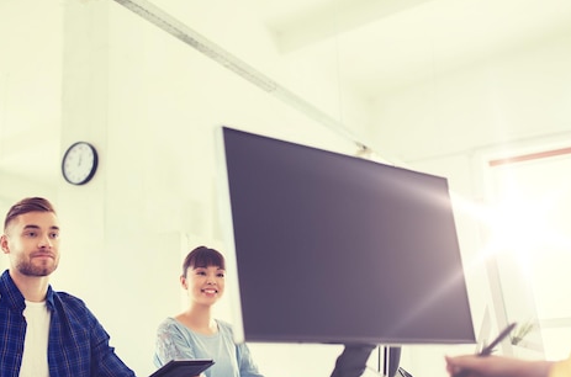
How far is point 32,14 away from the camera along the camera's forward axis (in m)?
5.18

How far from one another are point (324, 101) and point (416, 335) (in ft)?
16.1

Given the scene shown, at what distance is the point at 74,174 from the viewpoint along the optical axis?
410 centimetres

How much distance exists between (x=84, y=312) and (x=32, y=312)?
0.21 metres

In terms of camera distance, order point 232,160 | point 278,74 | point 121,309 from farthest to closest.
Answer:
point 278,74
point 121,309
point 232,160

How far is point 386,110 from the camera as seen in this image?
702cm

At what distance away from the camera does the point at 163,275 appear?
3.88 m

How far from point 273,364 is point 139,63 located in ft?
6.65

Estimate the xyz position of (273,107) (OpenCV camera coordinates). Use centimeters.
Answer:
(-9, -61, 547)

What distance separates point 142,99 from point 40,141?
3420 mm

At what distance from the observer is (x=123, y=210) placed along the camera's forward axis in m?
4.04

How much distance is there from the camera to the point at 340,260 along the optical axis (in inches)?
55.6

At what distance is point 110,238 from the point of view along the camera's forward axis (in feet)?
12.9

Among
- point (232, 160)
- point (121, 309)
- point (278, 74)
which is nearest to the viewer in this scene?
point (232, 160)

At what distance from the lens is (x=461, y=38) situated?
20.0 feet

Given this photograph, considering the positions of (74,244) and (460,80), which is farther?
(460,80)

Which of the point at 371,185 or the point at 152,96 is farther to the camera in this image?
the point at 152,96

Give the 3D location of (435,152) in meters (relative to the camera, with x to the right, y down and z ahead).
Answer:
(1.39, -0.34, 6.59)

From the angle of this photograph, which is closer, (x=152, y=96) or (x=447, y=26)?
(x=152, y=96)

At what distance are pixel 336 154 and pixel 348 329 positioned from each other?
364 mm

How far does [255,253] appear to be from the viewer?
1.28 metres

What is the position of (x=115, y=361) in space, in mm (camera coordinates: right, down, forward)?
(-683, 697, 2927)

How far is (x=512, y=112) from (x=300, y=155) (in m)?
5.23
